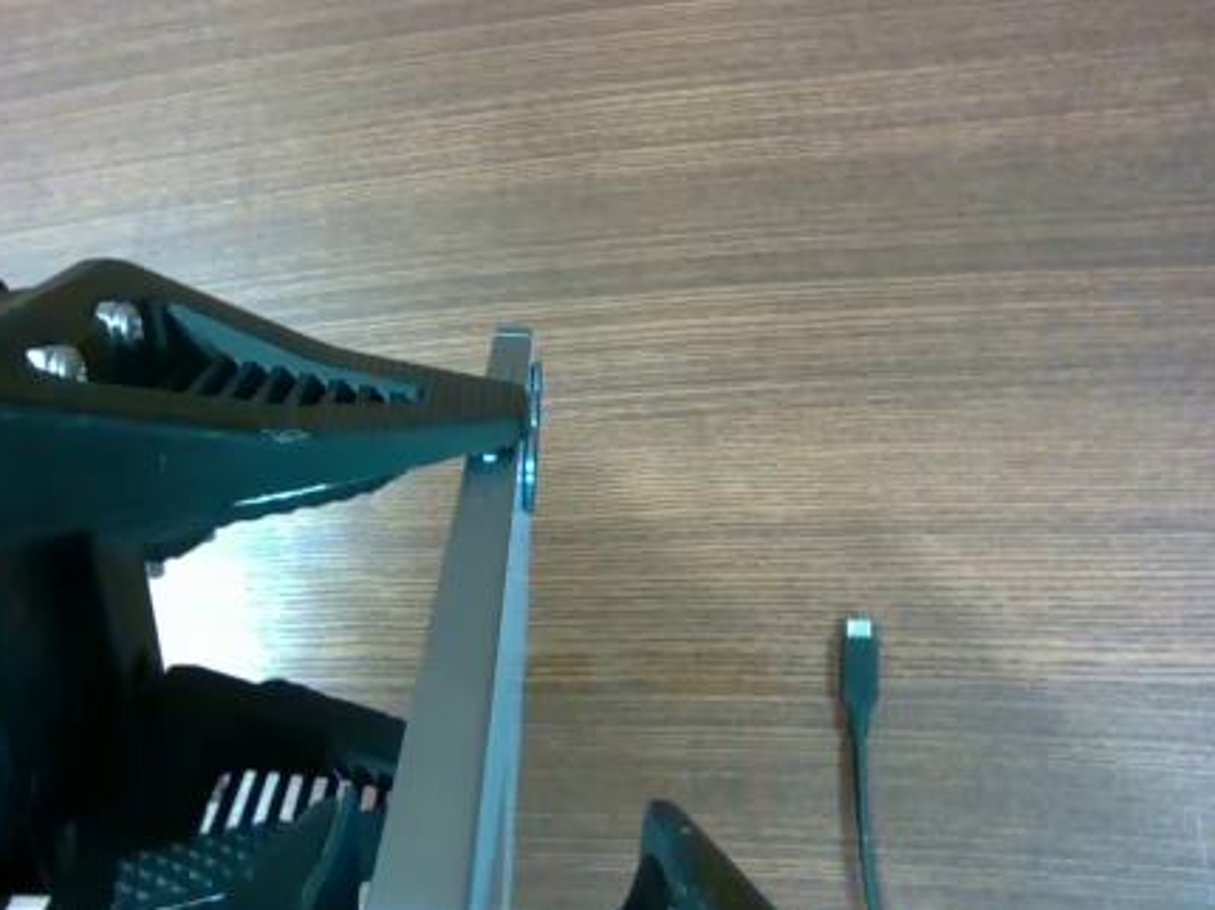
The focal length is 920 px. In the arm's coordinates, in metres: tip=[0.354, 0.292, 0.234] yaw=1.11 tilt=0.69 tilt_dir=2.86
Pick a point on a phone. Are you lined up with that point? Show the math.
Phone: pixel (461, 679)
Spot straight below the gripper: (494, 842)
Offset right in the picture ≈ -0.004 m
Offset up in the picture ≈ 0.016 m
Picture right, in the arm's axes = (cos(yaw), sin(yaw)) = (cos(1.11), sin(1.11)) = (0.445, 0.896)
Picture up, in the arm's axes = (-sin(yaw), cos(yaw)) = (-0.896, 0.445)
Move = offset right × picture right + offset up × picture up = -0.004 × (0.445, 0.896) + 0.016 × (-0.896, 0.445) = (-0.016, 0.004) m
New position = tip + move = (0.354, 0.292) + (-0.016, 0.004) = (0.338, 0.296) m
Distance to move = √((-0.016)² + 0.004²) = 0.016 m
Lined up (within 0.02 m)? 0.016 < 0.02, so yes
